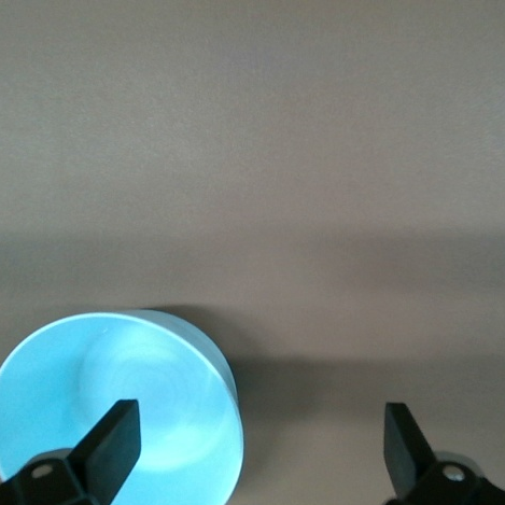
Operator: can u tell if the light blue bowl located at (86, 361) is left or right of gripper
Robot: Left, that's it.
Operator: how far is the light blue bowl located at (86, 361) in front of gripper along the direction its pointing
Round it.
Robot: Roughly 6 cm ahead of the tips.
